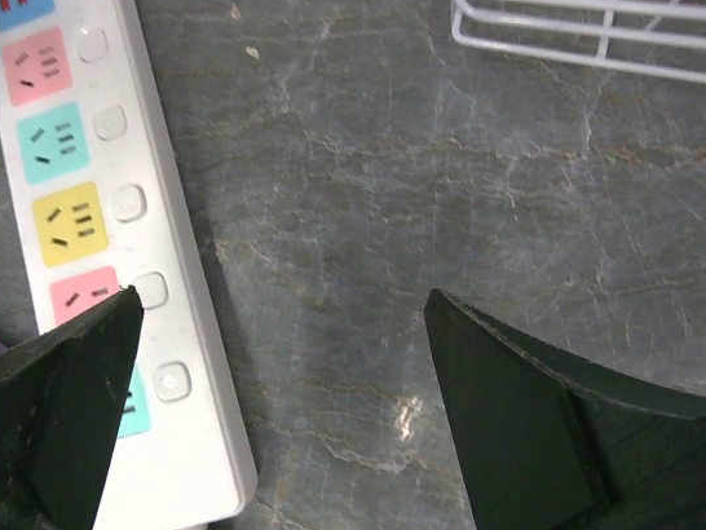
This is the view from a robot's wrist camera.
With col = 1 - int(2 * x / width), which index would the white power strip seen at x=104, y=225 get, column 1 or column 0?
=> column 1
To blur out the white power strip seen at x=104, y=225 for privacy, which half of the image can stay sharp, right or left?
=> right
